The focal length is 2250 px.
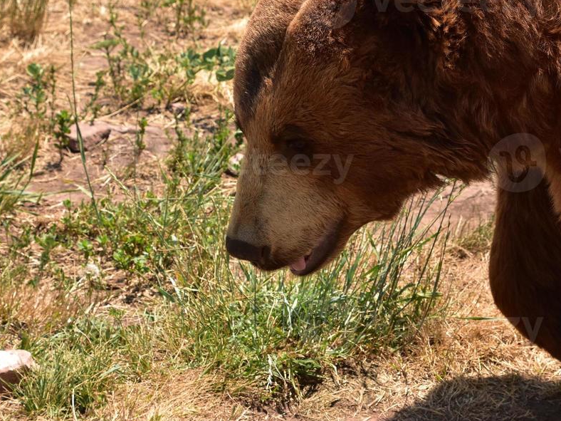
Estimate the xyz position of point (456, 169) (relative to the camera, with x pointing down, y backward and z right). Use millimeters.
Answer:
(-130, -7185, 563)

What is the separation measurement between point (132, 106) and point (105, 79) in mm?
416

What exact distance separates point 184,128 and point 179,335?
126 inches

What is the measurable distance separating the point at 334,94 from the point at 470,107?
1.34 ft

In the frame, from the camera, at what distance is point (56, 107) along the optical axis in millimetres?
11923

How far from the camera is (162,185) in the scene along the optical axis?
10.9 metres

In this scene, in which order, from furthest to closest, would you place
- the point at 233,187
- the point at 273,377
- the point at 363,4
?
the point at 233,187
the point at 273,377
the point at 363,4

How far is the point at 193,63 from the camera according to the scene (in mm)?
12445

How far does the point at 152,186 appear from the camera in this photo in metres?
10.9

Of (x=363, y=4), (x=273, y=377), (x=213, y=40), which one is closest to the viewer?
(x=363, y=4)

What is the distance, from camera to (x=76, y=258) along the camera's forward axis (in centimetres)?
1004

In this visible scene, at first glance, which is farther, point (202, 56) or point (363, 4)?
point (202, 56)

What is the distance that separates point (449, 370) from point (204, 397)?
111cm

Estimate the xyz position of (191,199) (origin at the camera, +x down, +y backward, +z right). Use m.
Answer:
(-0.05, -10.24, -0.40)

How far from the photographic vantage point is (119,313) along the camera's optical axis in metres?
9.30

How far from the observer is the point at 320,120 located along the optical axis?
6.81 m

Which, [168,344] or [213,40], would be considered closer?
[168,344]

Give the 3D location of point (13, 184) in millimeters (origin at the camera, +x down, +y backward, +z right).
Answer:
(-124, -10601, -1250)

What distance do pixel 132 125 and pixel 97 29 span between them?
192 cm

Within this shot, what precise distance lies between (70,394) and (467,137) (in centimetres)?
206

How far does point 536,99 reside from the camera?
260 inches

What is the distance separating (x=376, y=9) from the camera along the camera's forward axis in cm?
656

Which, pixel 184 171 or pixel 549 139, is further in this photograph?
pixel 184 171
